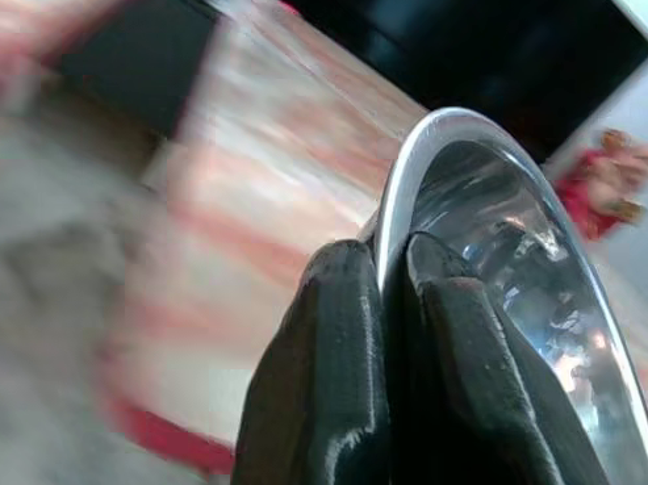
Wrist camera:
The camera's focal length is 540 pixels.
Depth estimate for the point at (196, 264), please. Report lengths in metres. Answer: Estimated at 0.241 metres.
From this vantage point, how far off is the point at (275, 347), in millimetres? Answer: It's 69 millimetres away.
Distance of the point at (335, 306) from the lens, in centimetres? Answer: It's roughly 6.7 centimetres from the lens.
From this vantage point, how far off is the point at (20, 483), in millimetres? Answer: 840 millimetres.
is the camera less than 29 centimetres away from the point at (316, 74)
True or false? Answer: False.
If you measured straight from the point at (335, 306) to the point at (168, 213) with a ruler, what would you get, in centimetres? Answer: approx 21.6 centimetres
